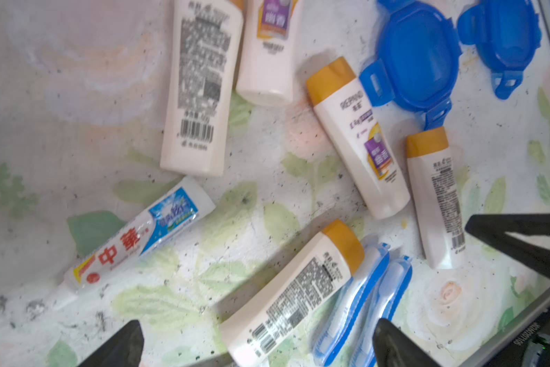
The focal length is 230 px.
The Euclidean distance from the gripper fingertips to the toothpaste tube at 186,204 is 9.1 cm.
Distance from the fingertips to the small white bottle at 320,269: 9.2 cm.
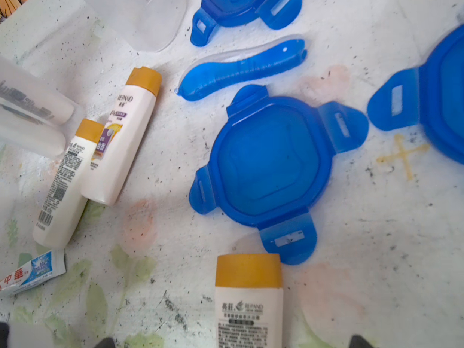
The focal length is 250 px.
The Euclidean distance from the gripper fingertips to the blue lid at 263,177 is 10.2 cm.
Distance from the fingertips to the white bottle at 128,119: 19.1 cm.
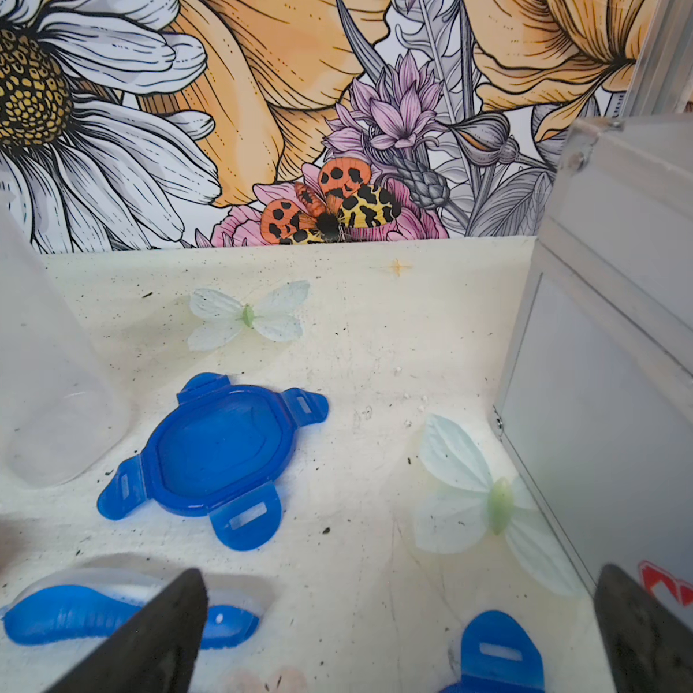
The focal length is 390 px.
The Euclidean distance from the gripper fingertips to the blue lid at 210,463 is 16.7 cm.
